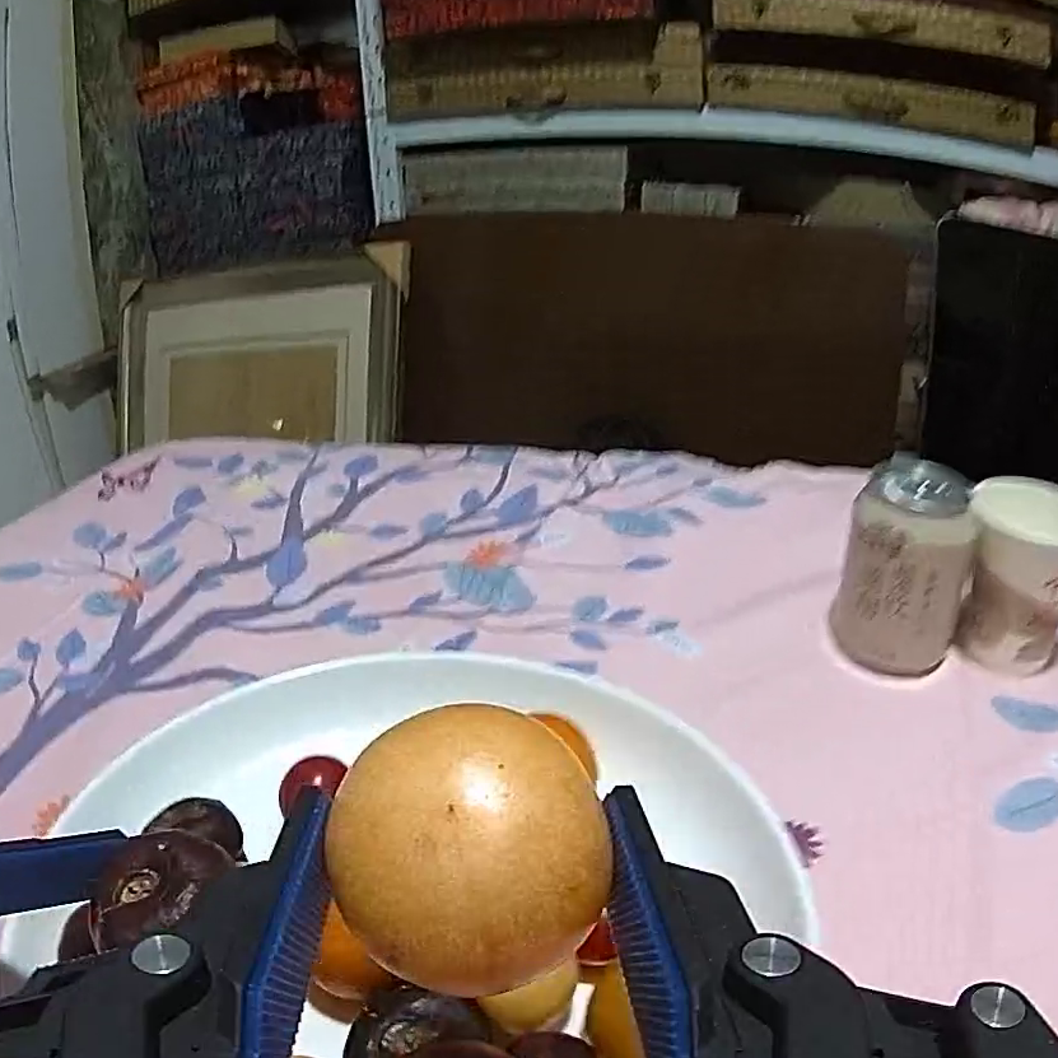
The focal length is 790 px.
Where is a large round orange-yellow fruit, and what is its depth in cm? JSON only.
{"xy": [472, 851], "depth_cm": 10.1}
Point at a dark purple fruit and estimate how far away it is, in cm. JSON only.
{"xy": [158, 882], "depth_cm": 17.2}
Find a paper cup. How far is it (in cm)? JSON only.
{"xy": [1033, 571], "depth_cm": 30.0}
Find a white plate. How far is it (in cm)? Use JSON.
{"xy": [733, 838], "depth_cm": 24.6}
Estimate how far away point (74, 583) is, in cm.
48.0
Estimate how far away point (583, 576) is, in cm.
43.8
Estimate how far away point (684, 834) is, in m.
0.26
